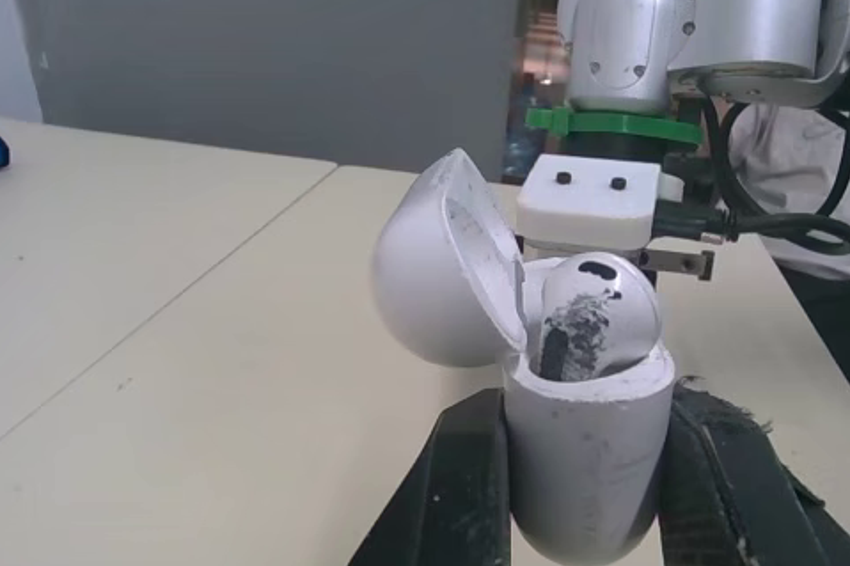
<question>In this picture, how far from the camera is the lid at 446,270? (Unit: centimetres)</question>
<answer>Roughly 7.9 centimetres from the viewpoint.</answer>
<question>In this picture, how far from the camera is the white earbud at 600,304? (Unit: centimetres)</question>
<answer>Roughly 7.9 centimetres from the viewpoint.</answer>
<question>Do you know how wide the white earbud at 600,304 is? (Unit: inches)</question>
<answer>My estimate is 0.5 inches.</answer>
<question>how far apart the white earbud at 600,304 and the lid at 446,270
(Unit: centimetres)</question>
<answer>Close to 1.8 centimetres.</answer>
